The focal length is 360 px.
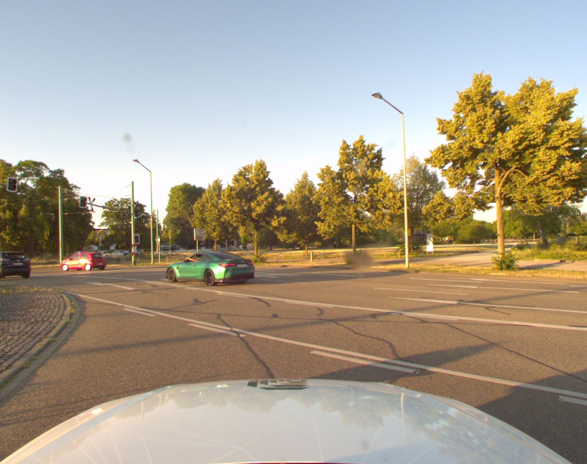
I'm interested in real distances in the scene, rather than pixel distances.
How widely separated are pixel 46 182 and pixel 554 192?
52.5 meters

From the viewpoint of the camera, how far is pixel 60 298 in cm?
1052

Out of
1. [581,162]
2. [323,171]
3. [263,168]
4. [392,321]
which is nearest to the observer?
[392,321]

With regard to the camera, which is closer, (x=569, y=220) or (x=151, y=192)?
(x=151, y=192)

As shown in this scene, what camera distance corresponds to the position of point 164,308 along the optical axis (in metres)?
8.94

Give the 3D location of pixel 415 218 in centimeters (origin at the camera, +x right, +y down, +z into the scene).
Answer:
(1070, -111, 3308)

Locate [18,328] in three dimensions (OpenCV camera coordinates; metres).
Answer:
(-5.01, 1.74, 6.30)

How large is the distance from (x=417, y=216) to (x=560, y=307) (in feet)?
72.5

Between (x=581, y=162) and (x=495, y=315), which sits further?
(x=581, y=162)

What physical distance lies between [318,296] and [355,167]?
17.4 metres

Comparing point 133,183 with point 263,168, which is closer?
point 263,168

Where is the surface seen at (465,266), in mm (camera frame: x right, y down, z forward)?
(10251, 2095, 22562)

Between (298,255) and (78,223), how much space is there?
130ft

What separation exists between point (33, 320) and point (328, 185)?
2058 cm

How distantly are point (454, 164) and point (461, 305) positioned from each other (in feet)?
47.8

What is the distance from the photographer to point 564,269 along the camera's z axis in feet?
63.7

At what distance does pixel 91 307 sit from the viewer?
911cm

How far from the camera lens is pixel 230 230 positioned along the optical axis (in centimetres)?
4507

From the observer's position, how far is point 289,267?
2683cm

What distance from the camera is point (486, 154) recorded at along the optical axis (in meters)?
18.6

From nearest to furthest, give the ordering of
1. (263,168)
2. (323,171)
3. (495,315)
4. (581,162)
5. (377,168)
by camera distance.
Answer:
(495,315), (581,162), (323,171), (377,168), (263,168)

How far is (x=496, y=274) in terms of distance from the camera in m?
17.7

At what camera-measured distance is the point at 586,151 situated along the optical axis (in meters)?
18.6
